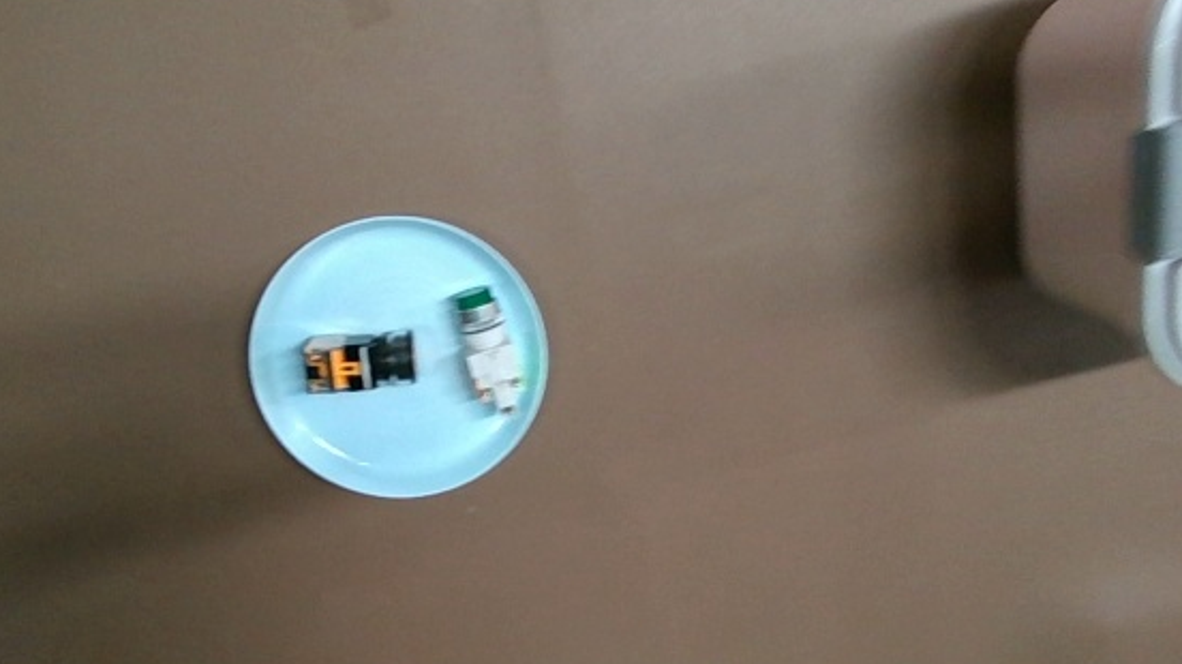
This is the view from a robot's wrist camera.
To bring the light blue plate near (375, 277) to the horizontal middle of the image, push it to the right.
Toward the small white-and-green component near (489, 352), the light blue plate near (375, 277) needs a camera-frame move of 71 millimeters right, 48 millimeters down and 12 millimeters back.
